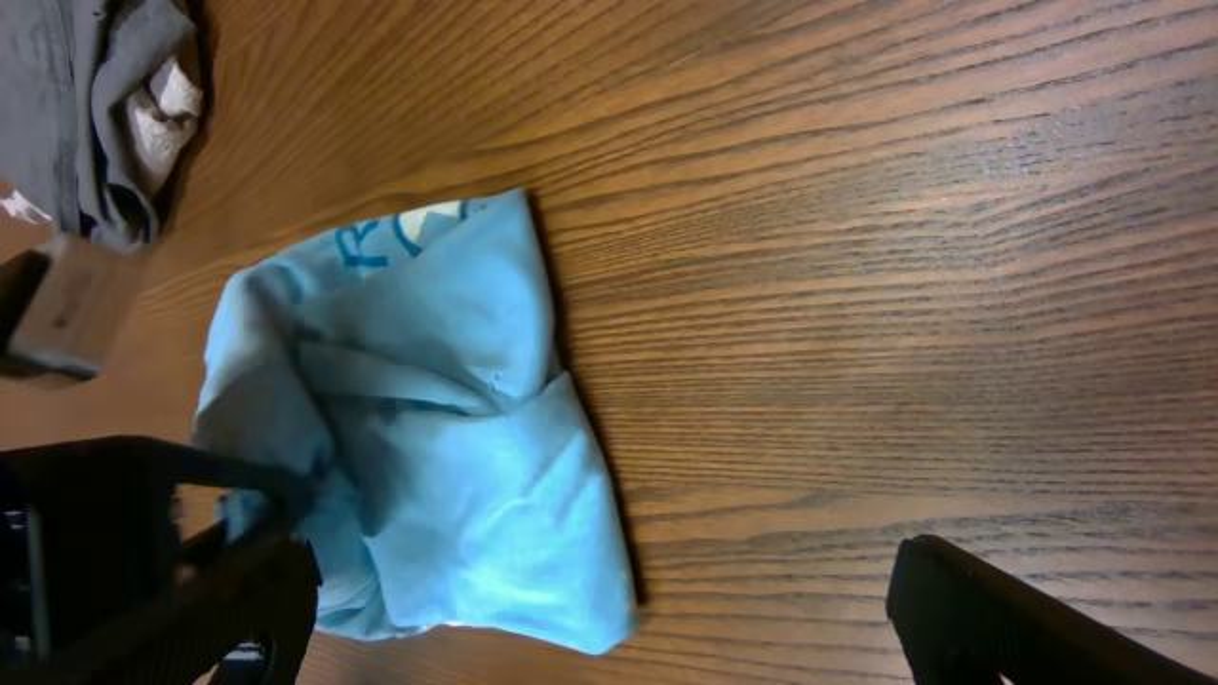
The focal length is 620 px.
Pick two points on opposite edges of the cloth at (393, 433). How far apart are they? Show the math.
True span ≈ 20.4 cm
Endpoints: (333, 230), (450, 622)
Span in pixels = √((450 − 333)² + (622 − 230)²) = 409 px
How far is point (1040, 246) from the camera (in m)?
0.173
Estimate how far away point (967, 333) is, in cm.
18.7
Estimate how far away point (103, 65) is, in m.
0.394
